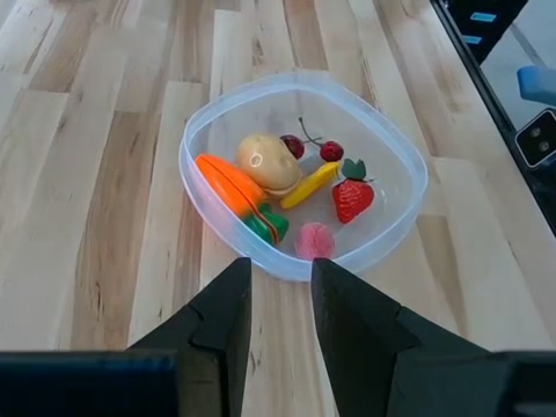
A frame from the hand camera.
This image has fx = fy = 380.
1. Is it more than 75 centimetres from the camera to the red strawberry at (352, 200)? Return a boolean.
False
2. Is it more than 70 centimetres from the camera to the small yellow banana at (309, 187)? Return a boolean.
False
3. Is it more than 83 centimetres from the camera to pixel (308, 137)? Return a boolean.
False
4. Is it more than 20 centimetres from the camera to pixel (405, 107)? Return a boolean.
True
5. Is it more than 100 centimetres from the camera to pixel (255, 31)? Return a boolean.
False
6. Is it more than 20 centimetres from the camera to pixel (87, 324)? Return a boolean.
True
